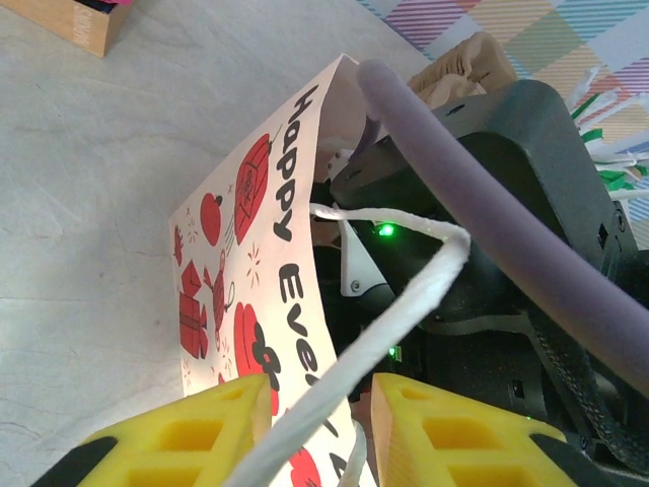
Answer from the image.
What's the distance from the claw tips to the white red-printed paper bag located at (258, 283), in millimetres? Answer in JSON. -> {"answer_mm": 88}
